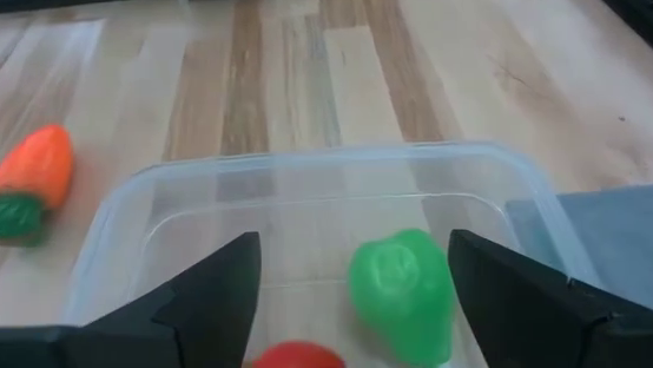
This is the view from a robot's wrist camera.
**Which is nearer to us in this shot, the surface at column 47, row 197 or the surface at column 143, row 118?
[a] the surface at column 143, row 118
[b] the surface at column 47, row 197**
b

